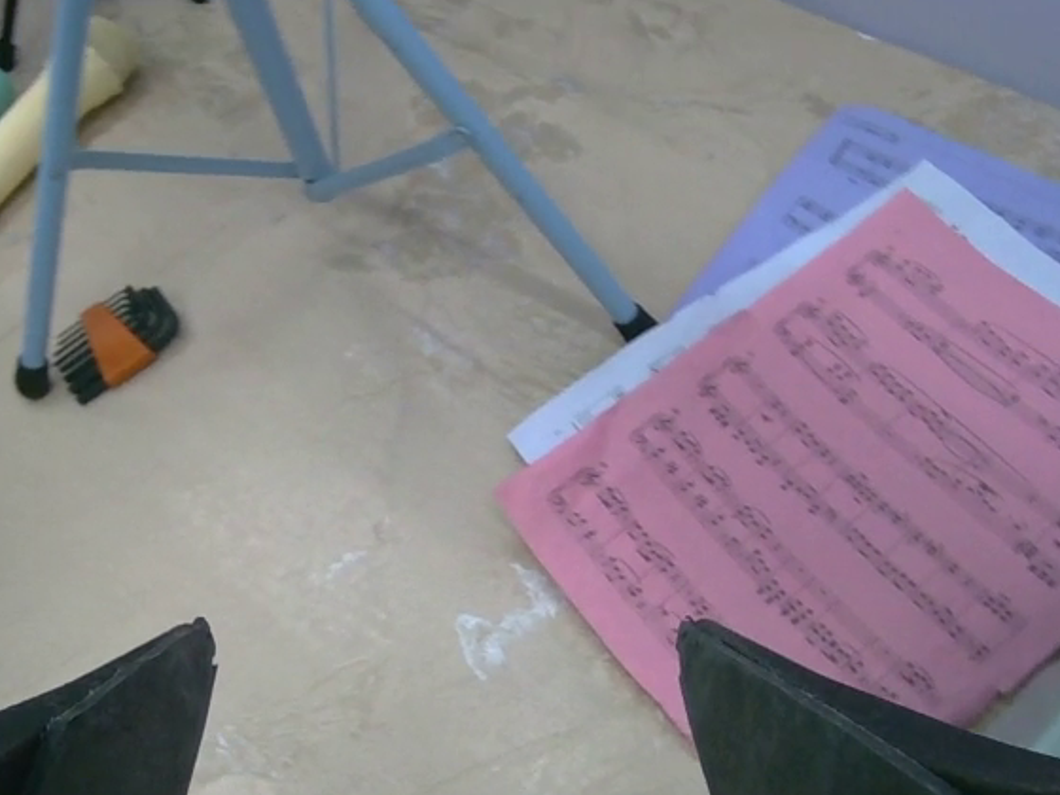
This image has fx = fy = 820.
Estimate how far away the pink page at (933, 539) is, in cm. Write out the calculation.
True size ≈ 21.3 cm
Opposite edges: (760, 301), (1030, 671)
Size in the image = sqrt((1030 - 760)^2 + (671 - 301)^2) = 458 px
Distance = focal length * true size / size in the image = 820 * 21.3 / 458 = 38.1 cm
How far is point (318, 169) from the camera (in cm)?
46.5
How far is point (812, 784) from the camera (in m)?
0.093
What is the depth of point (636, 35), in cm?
55.4
